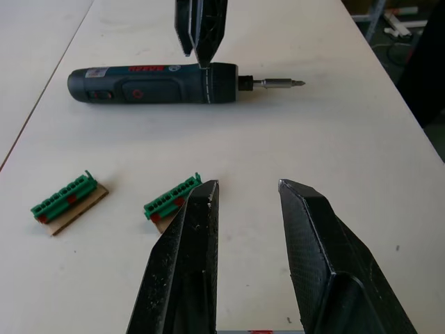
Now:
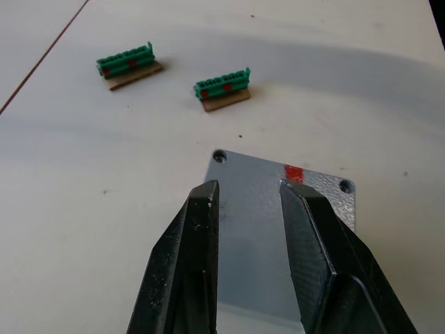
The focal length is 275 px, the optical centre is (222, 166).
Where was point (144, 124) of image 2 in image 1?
[95, 269]
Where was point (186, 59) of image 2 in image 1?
[132, 173]
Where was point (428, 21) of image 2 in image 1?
[367, 62]
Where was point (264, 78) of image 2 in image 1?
[219, 173]
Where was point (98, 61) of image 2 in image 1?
[32, 210]
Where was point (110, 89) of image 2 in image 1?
[53, 234]
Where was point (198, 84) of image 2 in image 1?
[146, 208]
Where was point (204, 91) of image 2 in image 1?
[154, 214]
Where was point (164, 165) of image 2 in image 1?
[124, 321]
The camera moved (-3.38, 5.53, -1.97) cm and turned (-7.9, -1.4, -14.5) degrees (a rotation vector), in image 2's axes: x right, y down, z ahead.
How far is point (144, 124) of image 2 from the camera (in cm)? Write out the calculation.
In image 1: (95, 269)
Lens distortion: small
Without the rotation = (95, 269) rotated by (7.9, 1.4, 14.5) degrees = (91, 195)
Parallax in y = 195 − 124 = 71 px
Pixels from centre = 195 − 166 = 29 px
Depth = (focal length × move down − pixels from centre × move ahead) ÷ parallax = (275 × 5.53 − 29 × (-1.97)) ÷ 71 = (1520.75 − (-57.13)) ÷ 71 = 1577.88 ÷ 71 = 22.2 cm
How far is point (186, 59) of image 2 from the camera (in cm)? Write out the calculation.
In image 1: (132, 173)
Lens distortion: small
Without the rotation = (132, 173) rotated by (7.9, 1.4, 14.5) degrees = (144, 113)
Parallax in y = 113 − 59 = 54 px
Pixels from centre = 113 − 166 = -53 px
Depth = (focal length × move down − pixels from centre × move ahead) ÷ parallax = (275 × 5.53 − (-53) × (-1.97)) ÷ 54 = (1520.75 − 104.41) ÷ 54 = 1416.34 ÷ 54 = 26.2 cm
